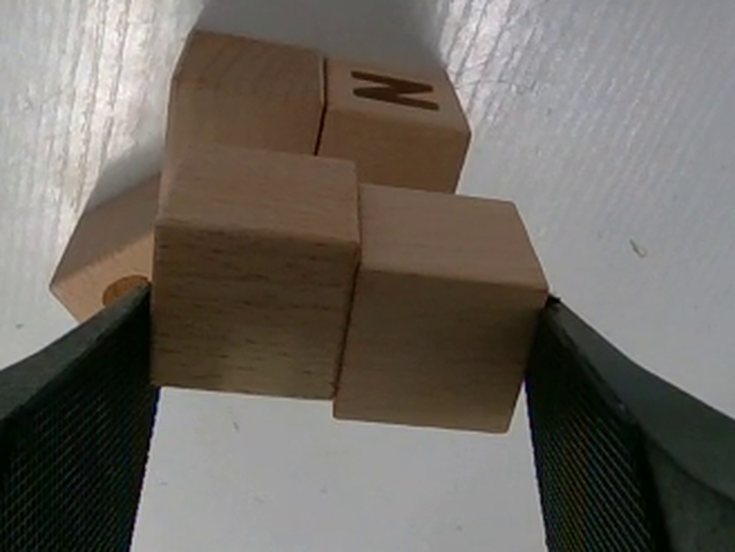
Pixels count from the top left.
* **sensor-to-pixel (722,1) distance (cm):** 19
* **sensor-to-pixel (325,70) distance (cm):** 18
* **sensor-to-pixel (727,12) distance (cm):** 19
